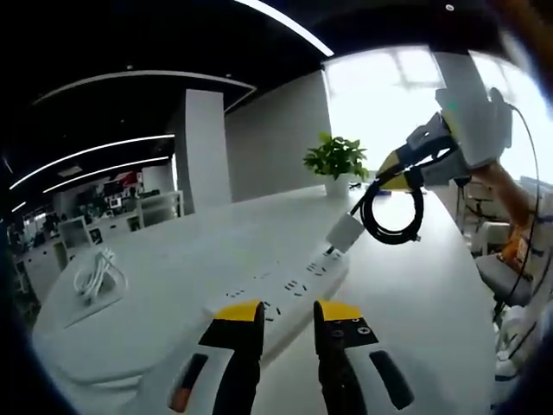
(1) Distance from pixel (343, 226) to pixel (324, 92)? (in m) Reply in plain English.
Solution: About 2.61 meters apart.
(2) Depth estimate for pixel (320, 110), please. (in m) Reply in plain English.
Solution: Around 2.25 meters.
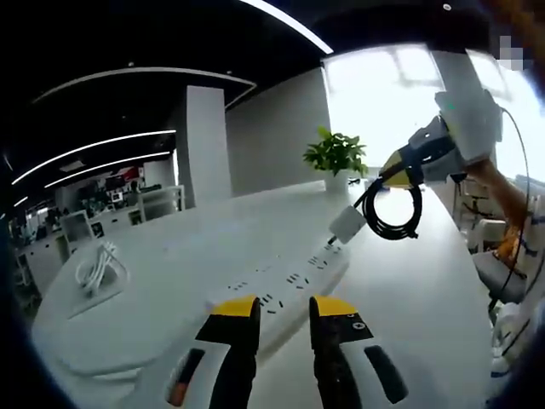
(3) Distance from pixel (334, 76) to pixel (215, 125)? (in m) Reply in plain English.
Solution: About 2.01 meters apart.
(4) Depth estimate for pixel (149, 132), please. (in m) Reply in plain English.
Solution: Around 3.36 meters.
